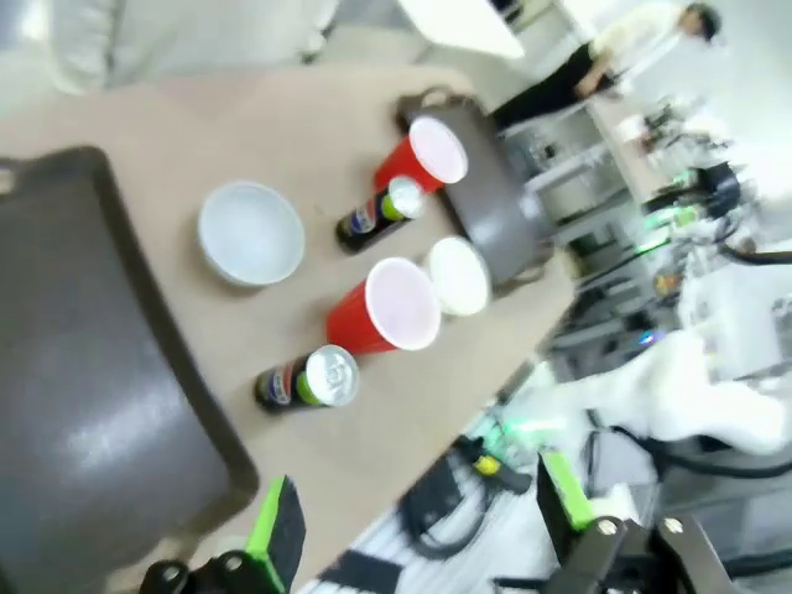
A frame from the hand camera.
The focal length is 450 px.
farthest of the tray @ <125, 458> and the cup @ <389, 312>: The cup.
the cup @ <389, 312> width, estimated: 11.3 centimetres.
